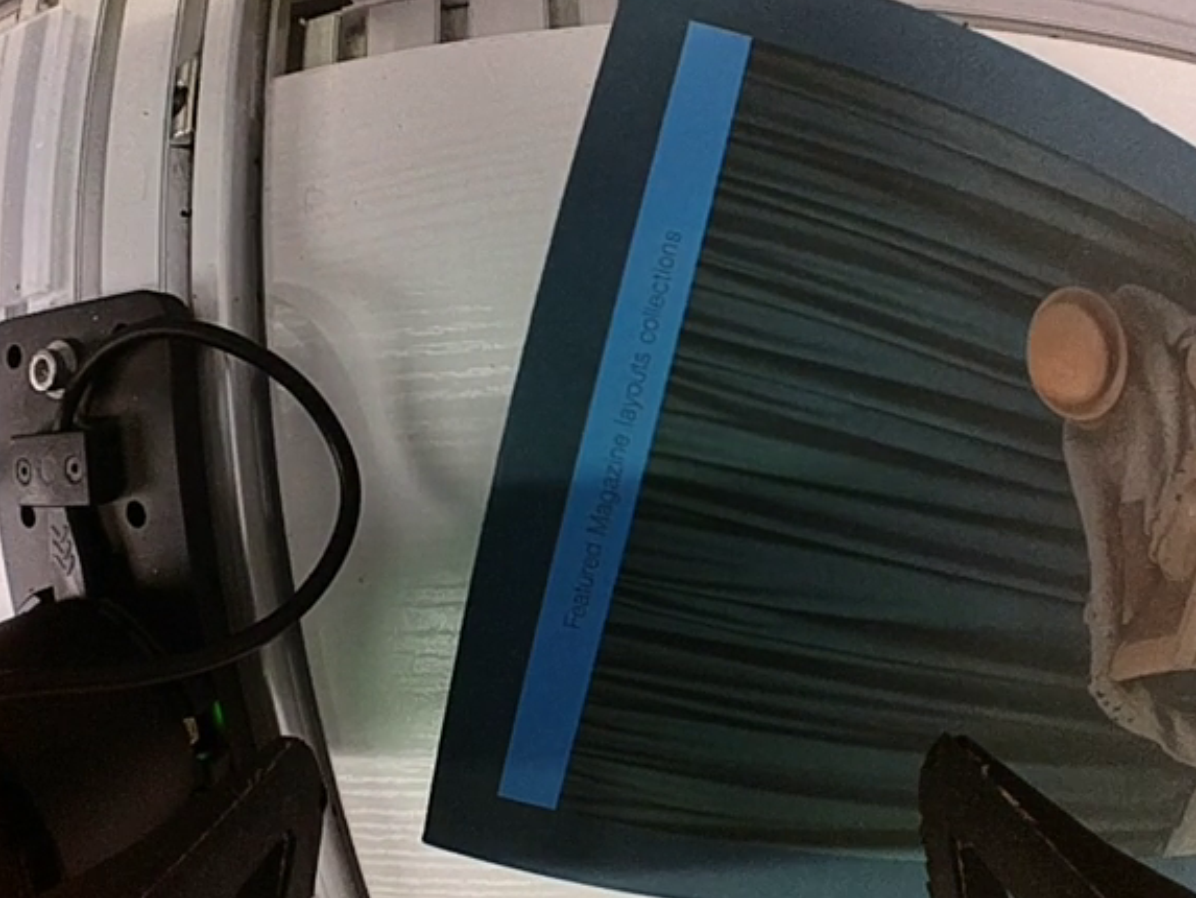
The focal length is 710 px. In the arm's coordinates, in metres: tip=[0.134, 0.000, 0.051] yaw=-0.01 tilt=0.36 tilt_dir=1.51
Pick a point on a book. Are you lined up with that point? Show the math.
Book: pixel (909, 443)
Spot straight below the gripper: (626, 638)
Offset right in the picture ≈ 0.062 m
Offset up in the picture ≈ 0.042 m
Picture right, in the arm's axes = (cos(yaw), sin(yaw)) = (cos(-0.01), sin(-0.01)) = (1.000, -0.010)
Picture up, in the arm's axes = (-sin(yaw), cos(yaw)) = (0.010, 1.000)
Move = offset right × picture right + offset up × picture up = 0.062 × (1.000, -0.010) + 0.042 × (0.010, 1.000) = (0.062, 0.041) m
Goal = tip + move = (0.134, 0.000) + (0.062, 0.041) = (0.196, 0.041) m
Distance to move = √(0.062² + 0.041²) = 0.074 m
Lined up (within 0.02 m)? 0.074 ≥ 0.02, so no
